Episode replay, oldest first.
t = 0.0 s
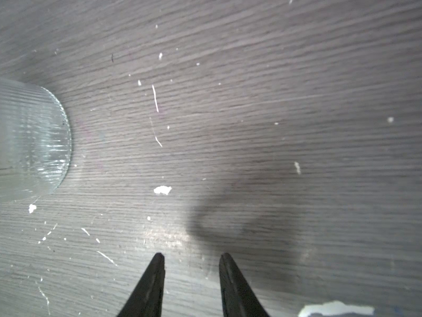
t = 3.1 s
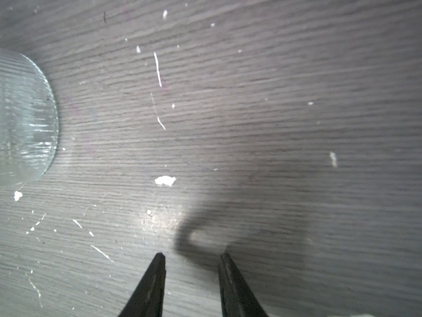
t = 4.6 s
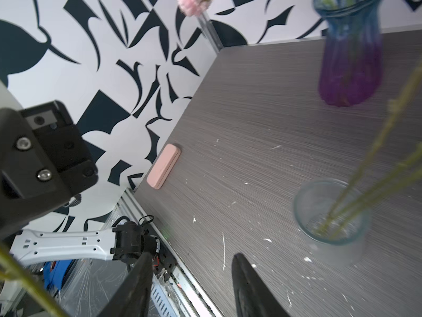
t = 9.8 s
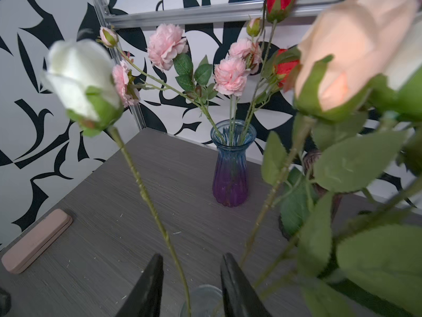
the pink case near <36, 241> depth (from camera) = 44.0 centimetres.
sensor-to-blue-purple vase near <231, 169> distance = 42.6 centimetres.
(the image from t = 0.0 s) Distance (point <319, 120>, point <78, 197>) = 17.1 centimetres.
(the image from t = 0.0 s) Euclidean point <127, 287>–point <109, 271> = 1.8 centimetres.
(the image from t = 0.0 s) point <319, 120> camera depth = 9.4 centimetres.
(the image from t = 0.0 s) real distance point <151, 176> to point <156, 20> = 9.4 centimetres.
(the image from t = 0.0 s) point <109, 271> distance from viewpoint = 13.0 centimetres.
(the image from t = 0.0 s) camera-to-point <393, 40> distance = 8.6 centimetres.
